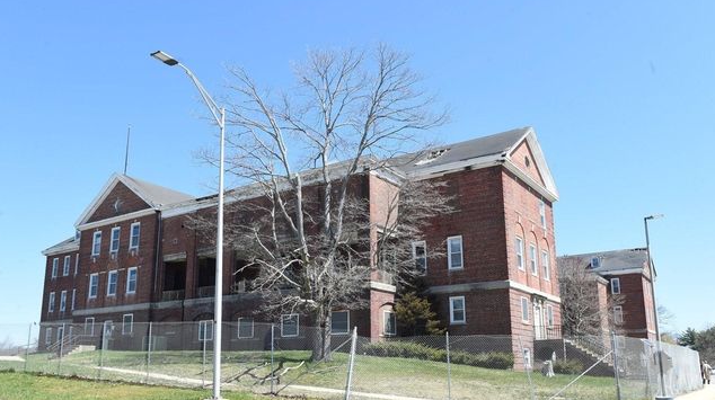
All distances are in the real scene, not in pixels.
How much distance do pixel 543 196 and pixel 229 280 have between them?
69.7 ft

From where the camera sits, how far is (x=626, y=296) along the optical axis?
67467 mm

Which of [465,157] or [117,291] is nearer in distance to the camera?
[465,157]

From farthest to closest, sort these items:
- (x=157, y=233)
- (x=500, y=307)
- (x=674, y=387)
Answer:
(x=157, y=233), (x=500, y=307), (x=674, y=387)

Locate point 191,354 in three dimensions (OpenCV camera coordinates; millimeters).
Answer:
(-7799, 7245, 30362)

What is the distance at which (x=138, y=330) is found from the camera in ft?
145

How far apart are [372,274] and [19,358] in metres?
18.9

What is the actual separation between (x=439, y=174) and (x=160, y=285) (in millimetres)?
21117

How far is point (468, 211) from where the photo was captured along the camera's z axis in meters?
37.4

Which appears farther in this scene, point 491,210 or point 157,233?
point 157,233

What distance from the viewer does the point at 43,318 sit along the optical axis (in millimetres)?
63432

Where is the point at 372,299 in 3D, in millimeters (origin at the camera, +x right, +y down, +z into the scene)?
(790, 5164, 33938)

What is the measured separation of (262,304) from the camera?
38.2m

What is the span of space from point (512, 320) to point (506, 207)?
626 centimetres

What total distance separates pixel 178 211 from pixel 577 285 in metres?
32.1

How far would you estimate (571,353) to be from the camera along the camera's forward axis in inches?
1365

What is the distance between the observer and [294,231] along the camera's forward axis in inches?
1230

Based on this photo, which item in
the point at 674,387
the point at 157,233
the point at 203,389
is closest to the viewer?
the point at 203,389

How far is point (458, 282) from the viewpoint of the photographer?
36558 millimetres

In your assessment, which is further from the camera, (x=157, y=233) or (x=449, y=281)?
(x=157, y=233)

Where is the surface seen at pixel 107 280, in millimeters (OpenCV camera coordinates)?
(-18912, 6063, 48985)

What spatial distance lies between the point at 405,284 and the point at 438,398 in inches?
601

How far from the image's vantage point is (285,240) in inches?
1378
